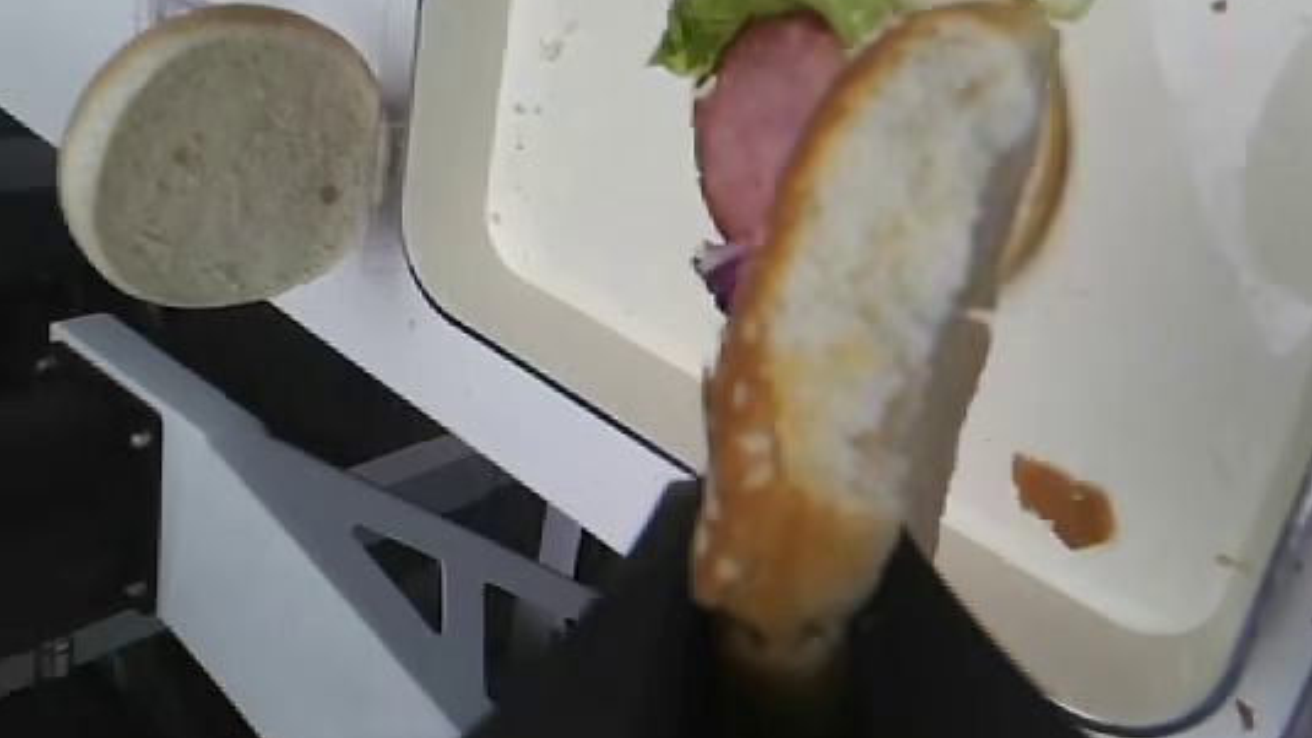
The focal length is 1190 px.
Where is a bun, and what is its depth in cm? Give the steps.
Pixel: (221, 138)
Opposite edges: (62, 155), (376, 155)
Apparent size = 376 - 62 = 314 px
Real size ≈ 8.7 cm
Distance from the camera = focal length · real size / apparent size = 1190 · 8.7 / 314 = 33.0 cm
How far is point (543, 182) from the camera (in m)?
0.352
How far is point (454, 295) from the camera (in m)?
0.354
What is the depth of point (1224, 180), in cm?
23.4
